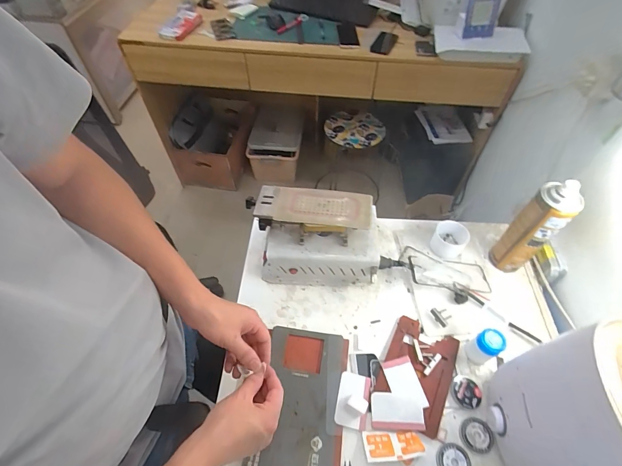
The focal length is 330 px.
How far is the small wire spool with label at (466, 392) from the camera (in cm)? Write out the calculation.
Edges: (465, 376), (465, 408)
Actual size ≈ 5.3 cm
Size in pixels = 408 - 376 = 32 px
Distance = focal length × actual size / size in pixels = 330 × 5.3 / 32 = 54.7 cm
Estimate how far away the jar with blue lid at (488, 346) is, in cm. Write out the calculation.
Edges: (468, 359), (502, 333)
Actual size ≈ 7.3 cm
Size in pixels = √((502 - 468)² + (359 - 333)²) = 43 px
Distance = focal length × actual size / size in pixels = 330 × 7.3 / 43 = 56.0 cm
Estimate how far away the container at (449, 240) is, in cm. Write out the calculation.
Edges: (430, 239), (470, 239)
Actual size ≈ 8.4 cm
Size in pixels = 470 - 430 = 40 px
Distance = focal length × actual size / size in pixels = 330 × 8.4 / 40 = 69.3 cm
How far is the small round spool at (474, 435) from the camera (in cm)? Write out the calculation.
Edges: (476, 417), (476, 453)
Actual size ≈ 5.5 cm
Size in pixels = 453 - 417 = 36 px
Distance = focal length × actual size / size in pixels = 330 × 5.5 / 36 = 50.4 cm
